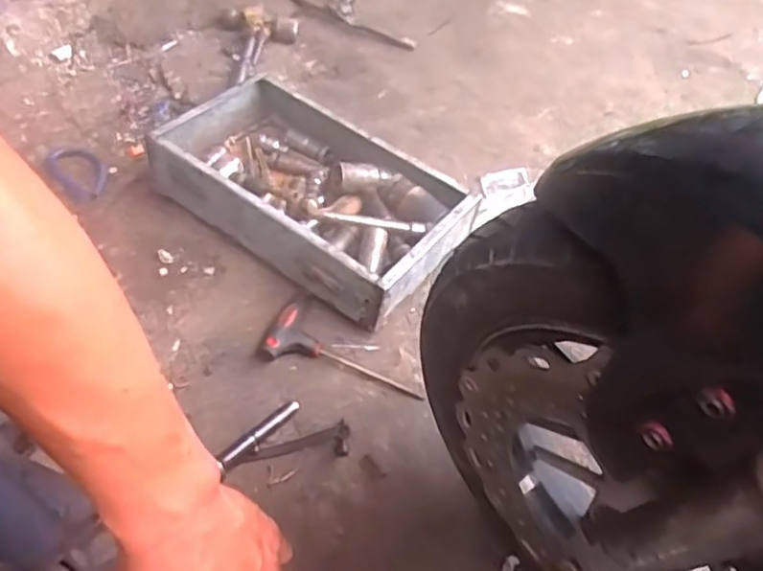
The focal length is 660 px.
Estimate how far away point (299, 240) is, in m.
0.746
